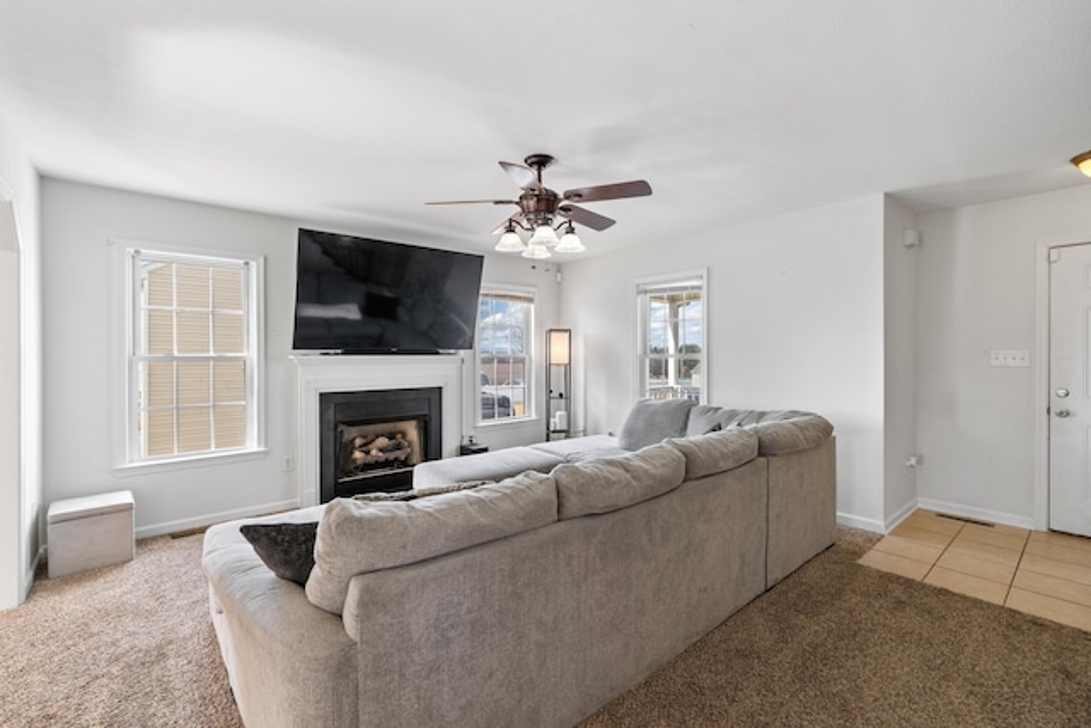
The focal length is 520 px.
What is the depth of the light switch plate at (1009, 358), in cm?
374.5
